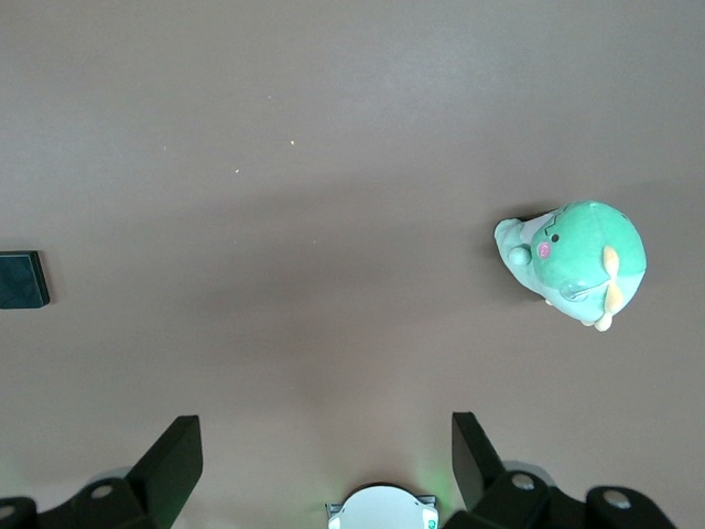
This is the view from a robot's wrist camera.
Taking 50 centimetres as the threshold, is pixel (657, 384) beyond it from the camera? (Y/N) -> Y.
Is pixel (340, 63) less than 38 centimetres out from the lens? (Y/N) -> N.
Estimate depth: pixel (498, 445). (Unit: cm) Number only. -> 68.3
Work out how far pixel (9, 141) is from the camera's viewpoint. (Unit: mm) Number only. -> 560
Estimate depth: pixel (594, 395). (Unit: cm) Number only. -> 64.7
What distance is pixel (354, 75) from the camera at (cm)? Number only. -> 51.9
